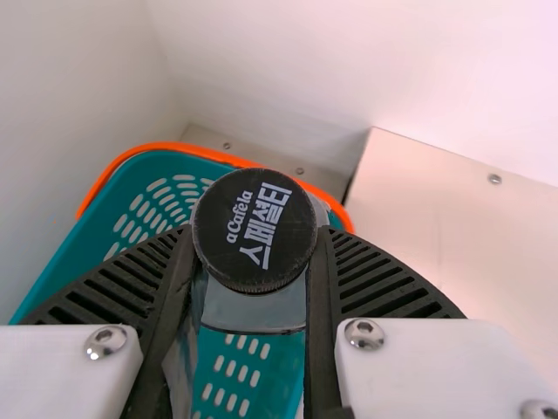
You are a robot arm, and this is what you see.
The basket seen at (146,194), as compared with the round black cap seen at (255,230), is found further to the left in the image.
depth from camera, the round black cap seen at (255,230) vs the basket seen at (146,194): closer
